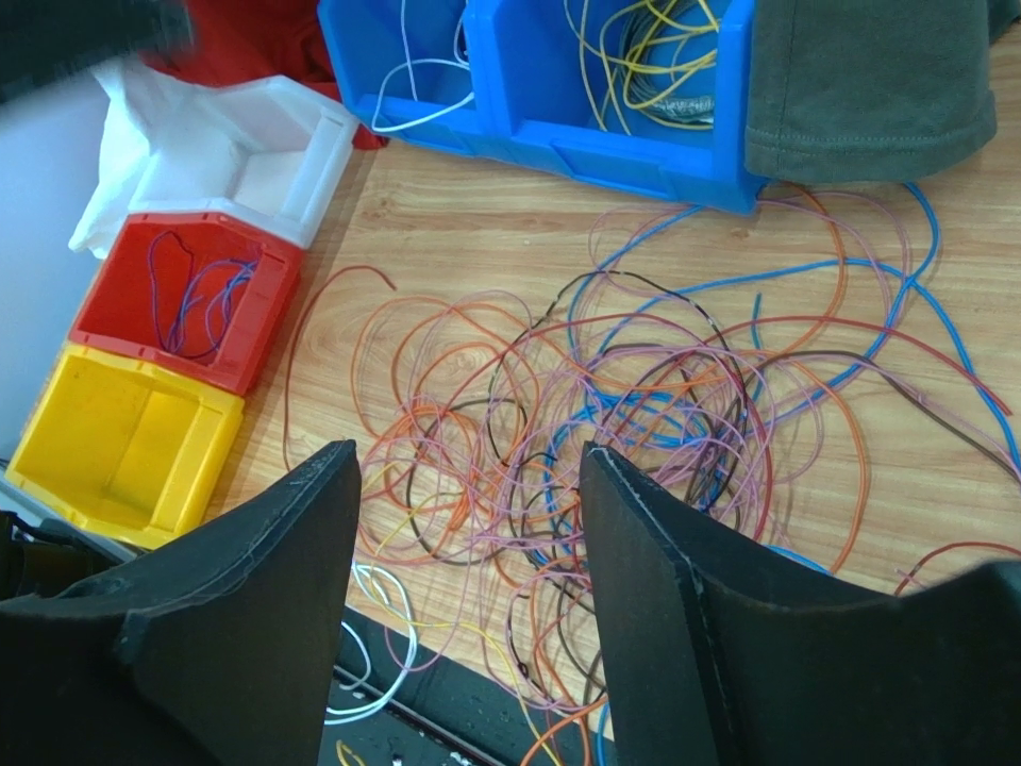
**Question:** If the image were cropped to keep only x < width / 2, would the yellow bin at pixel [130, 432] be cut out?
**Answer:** no

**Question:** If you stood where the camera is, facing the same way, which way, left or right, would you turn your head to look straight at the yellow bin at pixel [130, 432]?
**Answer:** left

